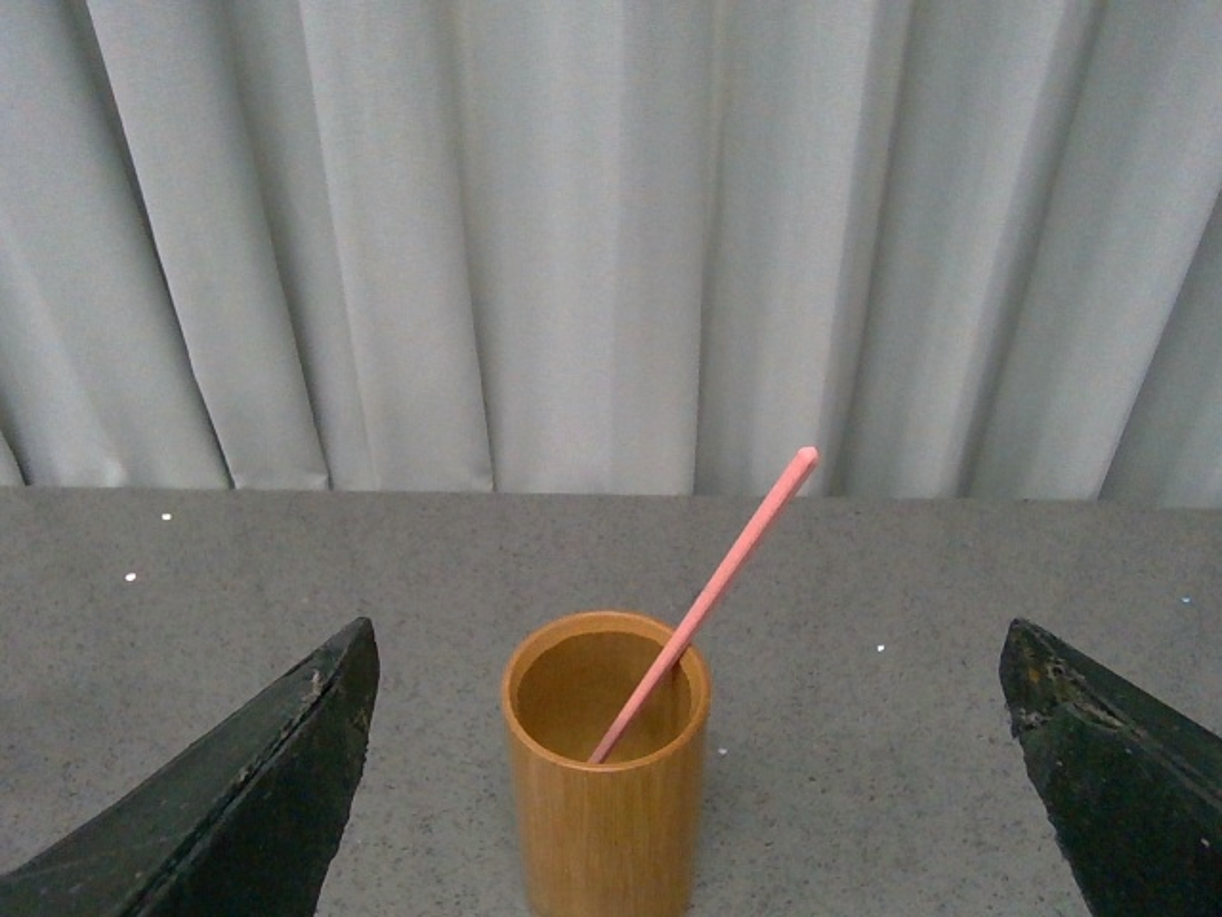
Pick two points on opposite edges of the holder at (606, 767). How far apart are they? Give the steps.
True size ~ 7.0 cm
Edges: (512, 764), (701, 764)
Size in pixels = 701 - 512 = 189 px
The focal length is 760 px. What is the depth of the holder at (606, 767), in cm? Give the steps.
Distance from the camera = focal length * true size / size in pixels = 760 * 7.0 / 189 = 28.1 cm
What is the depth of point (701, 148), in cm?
50.9
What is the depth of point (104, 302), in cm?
55.7
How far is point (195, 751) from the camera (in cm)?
7.3
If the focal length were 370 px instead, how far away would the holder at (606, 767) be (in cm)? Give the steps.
Distance from the camera = focal length * true size / size in pixels = 370 * 7.0 / 189 = 13.7 cm
